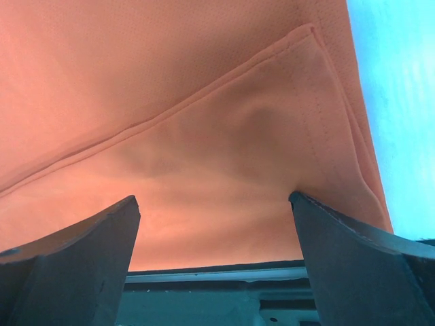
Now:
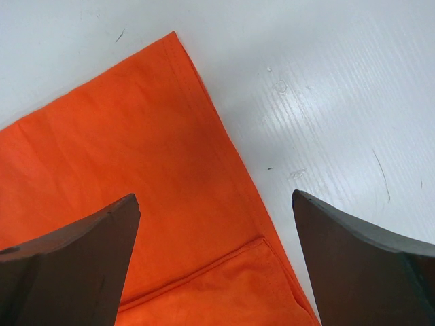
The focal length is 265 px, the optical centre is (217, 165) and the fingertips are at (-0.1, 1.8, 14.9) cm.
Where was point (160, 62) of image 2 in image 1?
out of view
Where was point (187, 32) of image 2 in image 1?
out of view
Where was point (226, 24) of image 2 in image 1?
out of view
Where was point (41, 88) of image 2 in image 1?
out of view
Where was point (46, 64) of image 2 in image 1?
out of view
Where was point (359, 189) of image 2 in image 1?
out of view
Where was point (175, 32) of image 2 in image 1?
out of view
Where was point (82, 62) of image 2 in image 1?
out of view
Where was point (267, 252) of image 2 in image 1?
[312, 56]
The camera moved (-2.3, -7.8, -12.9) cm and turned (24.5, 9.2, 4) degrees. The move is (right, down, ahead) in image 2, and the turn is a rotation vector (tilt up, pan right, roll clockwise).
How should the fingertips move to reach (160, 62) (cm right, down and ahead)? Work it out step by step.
Match in image 1: out of view, so can't triangulate
Estimated depth ≈ 23.0 cm
Right of the camera = (x - centre x) × depth / focal length = (160 - 217) × 23.0 / 265 = -4.9 cm
Down from the camera = (y - centre y) × depth / focal length = (62 - 165) × 23.0 / 265 = -8.9 cm
Offset = (right, down, depth) - fingertips = (-4.9, -8.9, 23.0) - (-0.1, 1.8, 14.9) = (-4.8, -10.7, 8.1) cm
Between the fingers? no
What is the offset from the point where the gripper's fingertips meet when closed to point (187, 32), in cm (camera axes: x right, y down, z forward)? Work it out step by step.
Match in image 1: out of view, so can't triangulate
Estimated depth ≈ 22.4 cm
Right of the camera = (x - centre x) × depth / focal length = (187 - 217) × 22.4 / 265 = -2.5 cm
Down from the camera = (y - centre y) × depth / focal length = (32 - 165) × 22.4 / 265 = -11.2 cm
Offset = (right, down, depth) - fingertips = (-2.5, -11.2, 22.4) - (-0.1, 1.8, 14.9) = (-2.4, -13.0, 7.5) cm
Between the fingers? no
